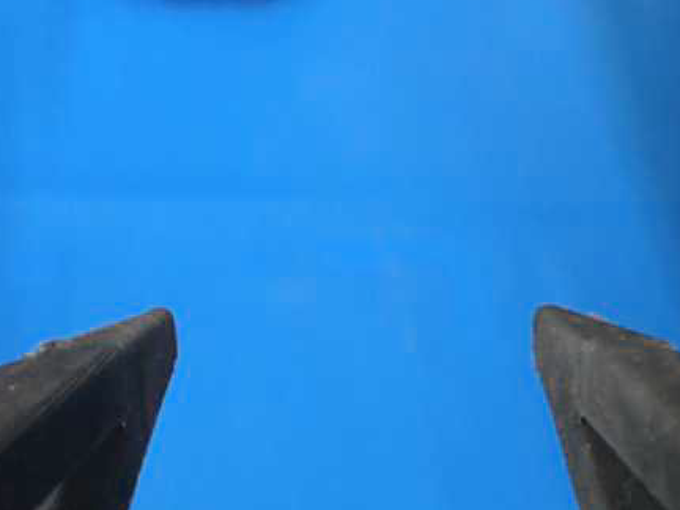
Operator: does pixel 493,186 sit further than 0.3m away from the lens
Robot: yes
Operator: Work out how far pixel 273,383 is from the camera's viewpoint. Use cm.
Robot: Depth: 51.4cm.
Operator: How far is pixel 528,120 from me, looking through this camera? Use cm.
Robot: Somewhere near 63.4cm.
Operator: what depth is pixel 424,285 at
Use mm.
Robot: Depth: 559mm.
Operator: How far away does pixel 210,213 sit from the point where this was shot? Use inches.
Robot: Roughly 22.6in from the viewpoint.
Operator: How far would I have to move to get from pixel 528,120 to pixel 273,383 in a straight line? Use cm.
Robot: About 24.3cm apart.
